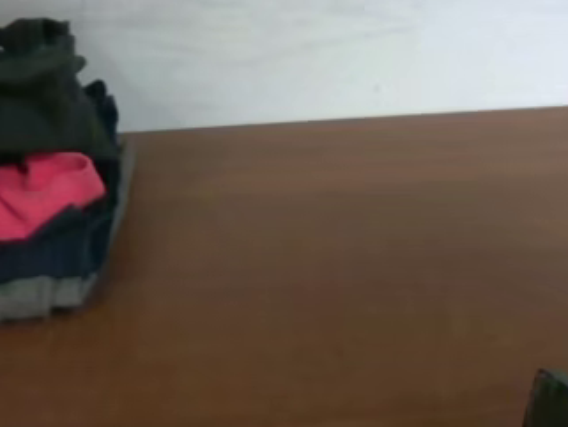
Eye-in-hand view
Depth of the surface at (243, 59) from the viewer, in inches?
23.3
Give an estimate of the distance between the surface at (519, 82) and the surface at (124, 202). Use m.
0.435
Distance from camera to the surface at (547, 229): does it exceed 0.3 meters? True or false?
true
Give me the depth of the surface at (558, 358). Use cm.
33.3
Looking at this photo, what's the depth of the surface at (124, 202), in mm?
484
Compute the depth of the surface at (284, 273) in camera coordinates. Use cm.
40.6
